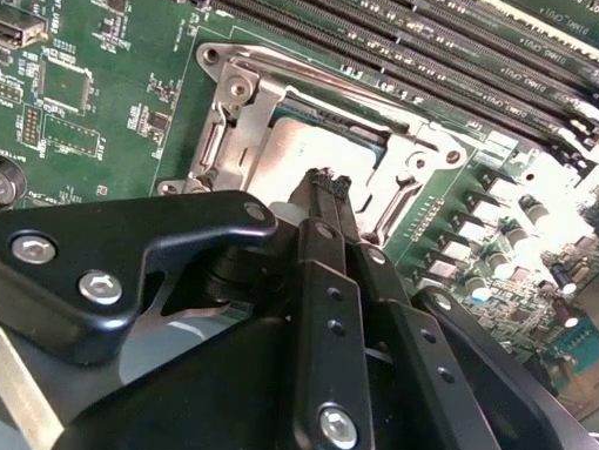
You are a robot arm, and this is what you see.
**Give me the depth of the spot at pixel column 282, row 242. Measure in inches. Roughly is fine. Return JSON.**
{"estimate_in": 5}

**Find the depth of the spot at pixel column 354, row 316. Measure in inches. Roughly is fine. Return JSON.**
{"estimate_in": 3}

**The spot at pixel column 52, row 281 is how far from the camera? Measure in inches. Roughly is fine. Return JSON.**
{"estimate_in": 3}

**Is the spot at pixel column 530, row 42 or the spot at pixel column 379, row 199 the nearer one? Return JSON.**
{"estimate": "spot at pixel column 530, row 42"}

